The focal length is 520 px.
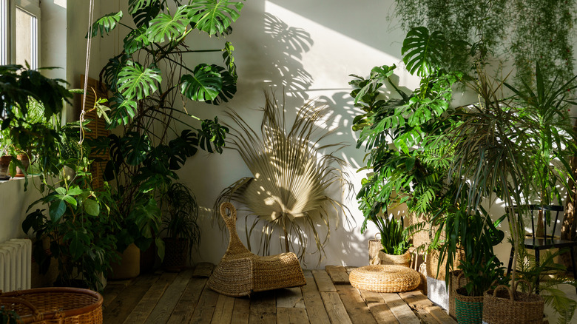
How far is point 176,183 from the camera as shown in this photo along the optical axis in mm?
4473

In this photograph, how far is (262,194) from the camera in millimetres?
4672

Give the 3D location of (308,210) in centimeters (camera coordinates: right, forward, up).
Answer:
(18, 468, -44)

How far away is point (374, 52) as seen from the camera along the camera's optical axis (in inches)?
190

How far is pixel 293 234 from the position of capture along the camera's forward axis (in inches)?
189

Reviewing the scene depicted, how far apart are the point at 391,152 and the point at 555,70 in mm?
1633

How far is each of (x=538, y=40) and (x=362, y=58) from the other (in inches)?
97.4

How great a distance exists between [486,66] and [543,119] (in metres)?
2.05

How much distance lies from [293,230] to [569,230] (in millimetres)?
2395

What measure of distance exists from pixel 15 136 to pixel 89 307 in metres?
0.86

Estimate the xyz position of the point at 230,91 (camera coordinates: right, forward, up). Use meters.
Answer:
(-0.50, 4.44, 0.60)

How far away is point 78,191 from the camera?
2922 mm

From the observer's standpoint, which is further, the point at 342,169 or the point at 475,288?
the point at 342,169

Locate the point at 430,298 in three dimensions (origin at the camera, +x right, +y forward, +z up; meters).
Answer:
(1.03, 3.78, -0.99)

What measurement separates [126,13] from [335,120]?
2.16m

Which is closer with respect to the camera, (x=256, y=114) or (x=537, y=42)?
(x=537, y=42)

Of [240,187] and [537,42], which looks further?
[240,187]

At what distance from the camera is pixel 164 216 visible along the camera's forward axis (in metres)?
4.76

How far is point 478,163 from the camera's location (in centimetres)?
279

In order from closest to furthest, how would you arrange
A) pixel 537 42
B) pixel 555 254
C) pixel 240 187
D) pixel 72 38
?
pixel 537 42
pixel 555 254
pixel 72 38
pixel 240 187

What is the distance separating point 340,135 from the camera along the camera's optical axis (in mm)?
4824

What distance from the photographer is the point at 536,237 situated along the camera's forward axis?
4559 mm

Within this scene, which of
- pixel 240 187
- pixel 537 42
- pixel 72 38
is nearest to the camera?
pixel 537 42
